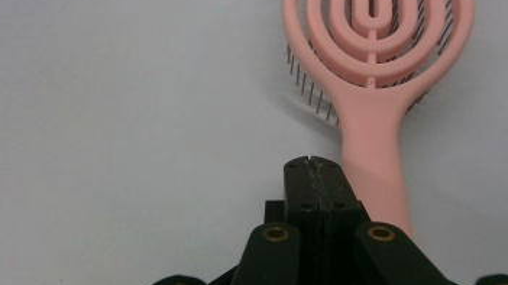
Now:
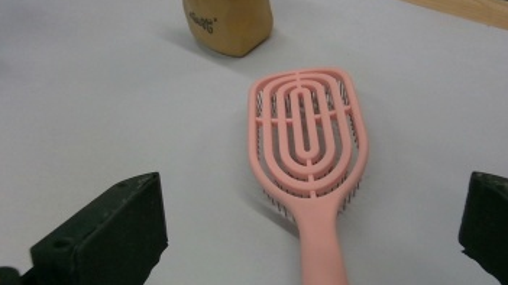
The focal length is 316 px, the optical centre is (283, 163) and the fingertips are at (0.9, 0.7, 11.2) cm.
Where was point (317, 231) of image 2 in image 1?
[369, 135]
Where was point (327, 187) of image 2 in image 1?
[395, 76]
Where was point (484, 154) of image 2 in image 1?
out of view
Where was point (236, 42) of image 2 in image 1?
out of view
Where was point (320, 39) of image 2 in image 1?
out of view
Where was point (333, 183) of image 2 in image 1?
[405, 71]
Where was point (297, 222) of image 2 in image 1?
[341, 119]
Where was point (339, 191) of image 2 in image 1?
[411, 86]
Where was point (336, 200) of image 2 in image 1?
[405, 97]
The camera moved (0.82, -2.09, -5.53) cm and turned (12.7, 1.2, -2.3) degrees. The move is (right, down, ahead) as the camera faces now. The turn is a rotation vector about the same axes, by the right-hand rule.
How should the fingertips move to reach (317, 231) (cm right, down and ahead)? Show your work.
In image 1: (369, 135)
Lens distortion: small
Corrected for the turn = (369, 135) rotated by (-12.7, -1.2, 2.3) degrees = (362, 209)
Disparity in x = 362 - 317 = 45 px
Pixels from centre = 362 - 283 = 79 px
Depth = (focal length * move right - pixels from centre * move ahead) / disparity = (316 * 0.82 - 79 * (-5.53)) / 45 = (259.12 - (-436.87)) / 45 = 695.99 / 45 = 15.5 cm
Right of the camera = (x - centre x) * depth / focal length = (317 - 283) * 15.5 / 316 = 1.7 cm
Down from the camera = (y - centre y) * depth / focal length = (231 - 163) * 15.5 / 316 = 3.3 cm
Offset = (right, down, depth) - fingertips = (1.7, 3.3, 15.5) - (0.9, 0.7, 11.2) = (0.8, 2.6, 4.3) cm
Would the fingertips close on that exact spot? no
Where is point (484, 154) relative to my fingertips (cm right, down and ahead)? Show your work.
In image 1: out of view, so can't triangulate
Estimated depth: about 21.4 cm
Right of the camera: about 13.8 cm
Down from the camera: about -0.6 cm
Offset = (right, down, depth) - fingertips = (13.8, -0.6, 21.4) - (0.9, 0.7, 11.2) = (12.9, -1.3, 10.2) cm
Would the fingertips close on that exact spot? no
